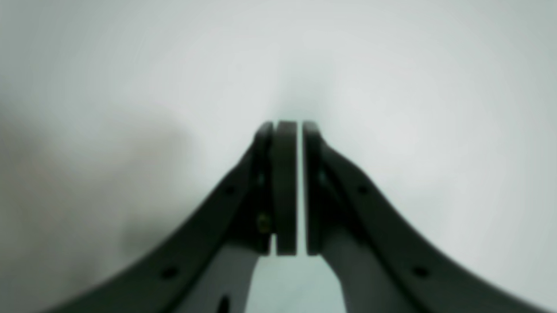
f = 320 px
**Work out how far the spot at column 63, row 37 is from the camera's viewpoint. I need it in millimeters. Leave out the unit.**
235

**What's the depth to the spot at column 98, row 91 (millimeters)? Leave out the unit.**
225

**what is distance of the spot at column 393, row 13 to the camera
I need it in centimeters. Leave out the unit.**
29.0

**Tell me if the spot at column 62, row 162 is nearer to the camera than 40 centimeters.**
Yes

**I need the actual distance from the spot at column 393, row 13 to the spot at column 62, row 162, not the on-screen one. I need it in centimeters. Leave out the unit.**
29.3

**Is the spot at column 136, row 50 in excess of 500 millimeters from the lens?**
No

